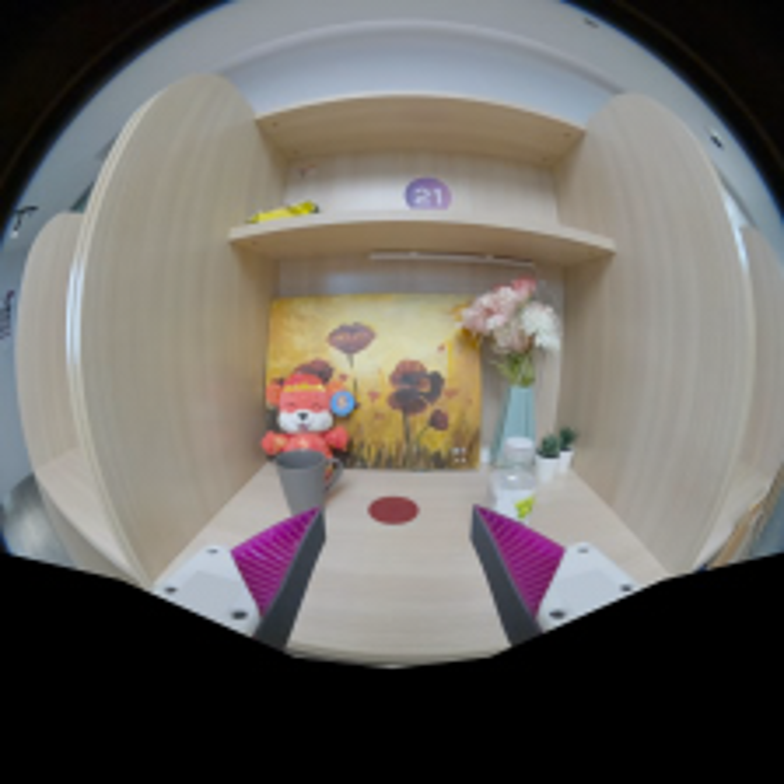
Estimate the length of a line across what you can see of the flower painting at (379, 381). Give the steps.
Real size ≈ 48.8 cm
Edges: (267, 381), (477, 381)
Size in the image = 477 − 267 = 210 px
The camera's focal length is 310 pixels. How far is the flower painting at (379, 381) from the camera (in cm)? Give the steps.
Depth = focal length × real size / size in the image = 310 × 48.8 / 210 = 72.0 cm
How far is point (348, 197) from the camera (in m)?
0.672
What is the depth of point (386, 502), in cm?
54.6
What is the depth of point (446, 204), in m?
0.638
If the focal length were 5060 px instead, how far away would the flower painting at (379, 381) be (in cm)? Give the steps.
Depth = focal length × real size / size in the image = 5060 × 48.8 / 210 = 1175.8 cm
